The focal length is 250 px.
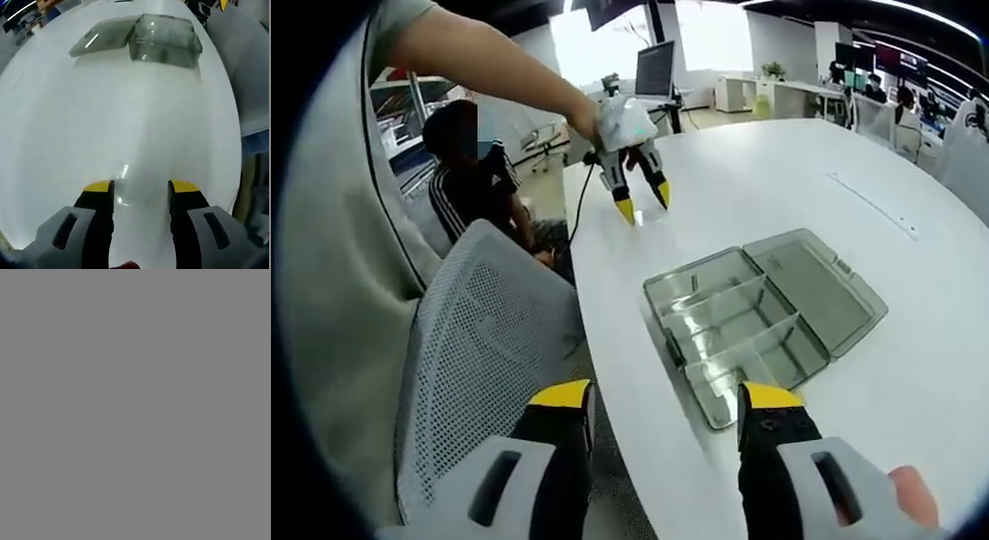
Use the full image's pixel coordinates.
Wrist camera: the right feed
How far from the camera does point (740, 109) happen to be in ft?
12.075

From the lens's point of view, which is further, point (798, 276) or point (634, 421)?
point (798, 276)

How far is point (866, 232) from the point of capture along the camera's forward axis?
273mm

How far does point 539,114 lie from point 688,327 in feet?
13.867

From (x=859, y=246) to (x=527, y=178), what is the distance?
3617mm

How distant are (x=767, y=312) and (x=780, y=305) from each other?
1.03 inches

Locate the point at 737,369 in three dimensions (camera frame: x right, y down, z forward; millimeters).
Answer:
(102, 96, 210)

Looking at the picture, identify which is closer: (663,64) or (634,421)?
(634,421)

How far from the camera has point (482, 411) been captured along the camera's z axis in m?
0.166

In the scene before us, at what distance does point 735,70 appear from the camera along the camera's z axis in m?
3.381

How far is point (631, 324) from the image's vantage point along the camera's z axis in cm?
28.2

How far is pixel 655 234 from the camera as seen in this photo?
15.29 inches

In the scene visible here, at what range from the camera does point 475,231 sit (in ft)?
0.795

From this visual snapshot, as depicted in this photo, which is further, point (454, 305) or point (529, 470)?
point (454, 305)

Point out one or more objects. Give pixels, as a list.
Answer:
- grey mesh chair [478,340]
- clear plastic compartment box [751,323]
- white table [922,376]

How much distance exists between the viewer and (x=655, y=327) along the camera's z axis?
0.894 feet

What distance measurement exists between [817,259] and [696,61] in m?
4.971

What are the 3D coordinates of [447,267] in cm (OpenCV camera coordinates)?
(-18.5, -0.3, 20.3)
